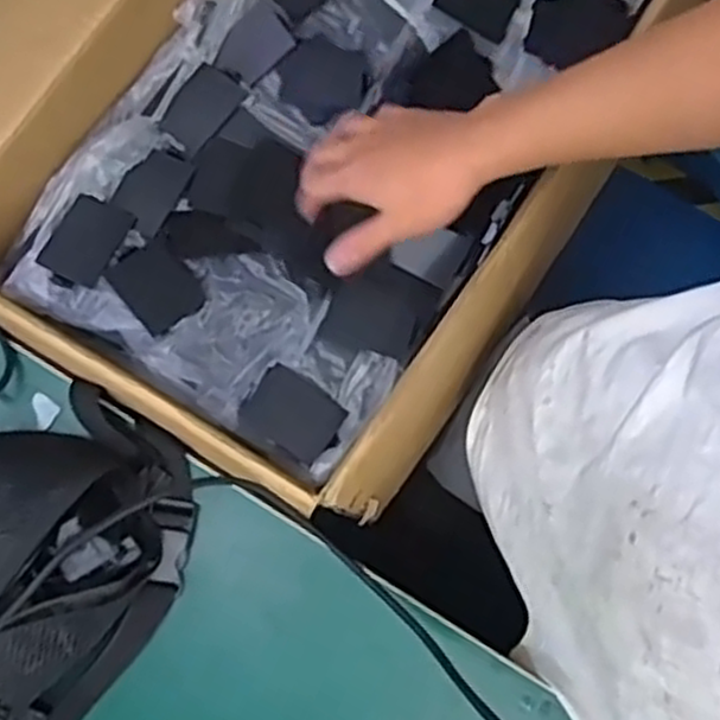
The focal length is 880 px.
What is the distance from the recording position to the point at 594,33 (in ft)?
2.05

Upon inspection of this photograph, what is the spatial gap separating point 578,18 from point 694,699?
0.47 m

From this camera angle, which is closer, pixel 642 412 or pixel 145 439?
pixel 642 412

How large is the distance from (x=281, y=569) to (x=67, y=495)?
0.14 meters

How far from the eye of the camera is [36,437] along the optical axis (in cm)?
56.7

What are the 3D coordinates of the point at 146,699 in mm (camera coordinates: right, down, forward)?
(-133, 207, 563)

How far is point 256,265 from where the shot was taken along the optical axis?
2.008ft

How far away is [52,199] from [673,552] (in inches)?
18.46

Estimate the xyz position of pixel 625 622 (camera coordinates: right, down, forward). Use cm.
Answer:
(11.5, 11.2, 39.5)

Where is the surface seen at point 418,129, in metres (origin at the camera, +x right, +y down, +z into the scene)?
(0.035, -0.141, 0.517)

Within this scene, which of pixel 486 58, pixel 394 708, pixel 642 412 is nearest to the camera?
pixel 642 412

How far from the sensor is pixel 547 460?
503 mm

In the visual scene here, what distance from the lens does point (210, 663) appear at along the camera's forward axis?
1.859 ft

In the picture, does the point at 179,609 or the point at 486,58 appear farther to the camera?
the point at 486,58

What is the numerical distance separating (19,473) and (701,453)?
386 millimetres

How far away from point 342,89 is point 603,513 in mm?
370

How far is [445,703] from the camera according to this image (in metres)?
0.56

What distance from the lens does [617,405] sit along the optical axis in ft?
1.53

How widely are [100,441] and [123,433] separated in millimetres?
16

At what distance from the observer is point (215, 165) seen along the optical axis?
0.63 m

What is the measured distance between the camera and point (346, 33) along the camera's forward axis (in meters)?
0.64

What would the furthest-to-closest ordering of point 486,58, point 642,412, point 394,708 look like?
point 486,58, point 394,708, point 642,412

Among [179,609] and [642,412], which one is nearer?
[642,412]
